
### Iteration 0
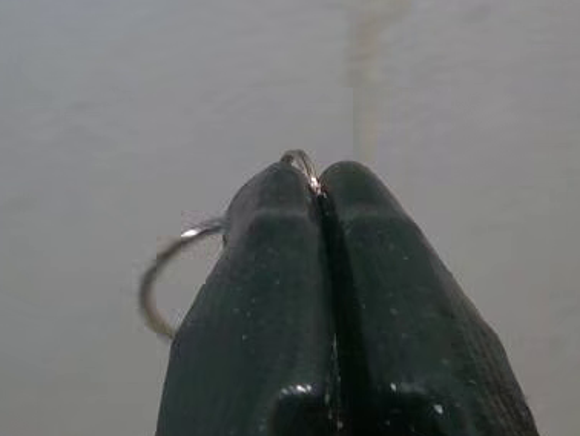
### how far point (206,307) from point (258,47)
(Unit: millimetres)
297

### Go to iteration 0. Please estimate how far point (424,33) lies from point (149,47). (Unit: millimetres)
155


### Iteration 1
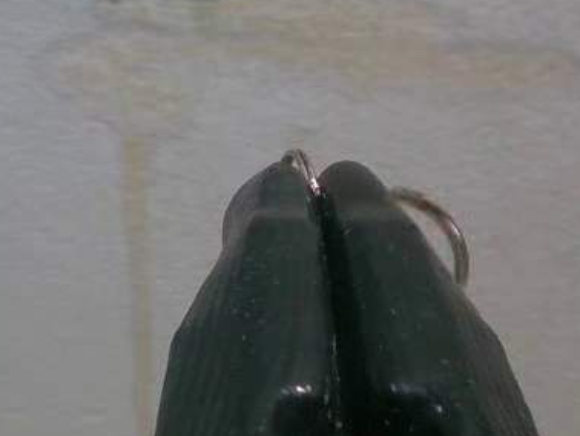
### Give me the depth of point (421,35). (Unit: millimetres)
191

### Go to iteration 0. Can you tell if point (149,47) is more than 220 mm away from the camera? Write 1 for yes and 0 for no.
1

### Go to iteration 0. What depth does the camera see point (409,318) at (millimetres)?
64

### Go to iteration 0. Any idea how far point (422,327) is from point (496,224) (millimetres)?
365

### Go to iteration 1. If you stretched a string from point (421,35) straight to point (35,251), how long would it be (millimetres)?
172

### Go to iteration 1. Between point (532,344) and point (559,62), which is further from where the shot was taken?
point (532,344)

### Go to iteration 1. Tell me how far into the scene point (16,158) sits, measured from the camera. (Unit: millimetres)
225

